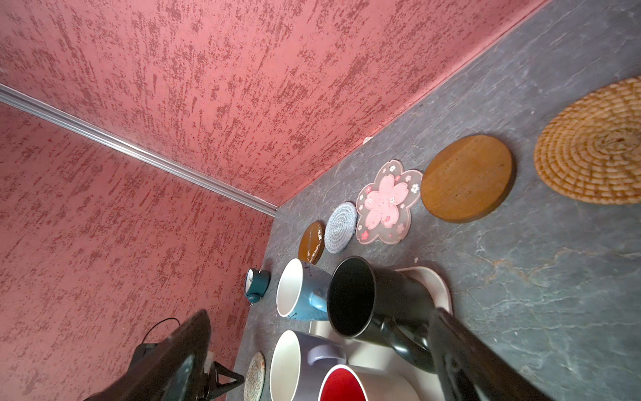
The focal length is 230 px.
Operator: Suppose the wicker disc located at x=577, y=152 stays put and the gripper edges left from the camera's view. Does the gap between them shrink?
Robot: no
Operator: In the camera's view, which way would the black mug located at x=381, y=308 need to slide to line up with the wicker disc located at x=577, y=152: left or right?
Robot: right
